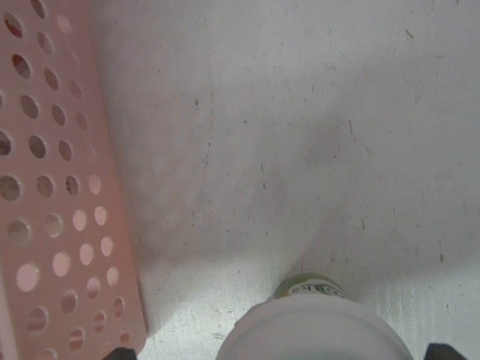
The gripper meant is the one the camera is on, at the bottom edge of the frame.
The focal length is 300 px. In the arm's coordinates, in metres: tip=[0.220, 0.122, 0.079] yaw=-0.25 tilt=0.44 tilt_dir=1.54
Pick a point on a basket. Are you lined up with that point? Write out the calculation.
Basket: pixel (36, 185)
Going straight down, the gripper lands at: (281, 286)
Gap right in the picture ≈ -0.085 m
Gap up in the picture ≈ 0.050 m
Picture right, in the arm's axes = (cos(yaw), sin(yaw)) = (cos(-0.25), sin(-0.25)) = (0.969, -0.247)
Picture up, in the arm's axes = (-sin(yaw), cos(yaw)) = (0.247, 0.969)
Move = gap right * picture right + gap up * picture up = -0.085 * (0.969, -0.247) + 0.050 * (0.247, 0.969) = (-0.070, 0.069) m
New position = tip + move = (0.220, 0.122) + (-0.070, 0.069) = (0.150, 0.191) m
Length of the move = sqrt((-0.070)^2 + 0.069^2) = 0.098 m
Lined up (within 0.02 m)? 0.098 >= 0.02, so no
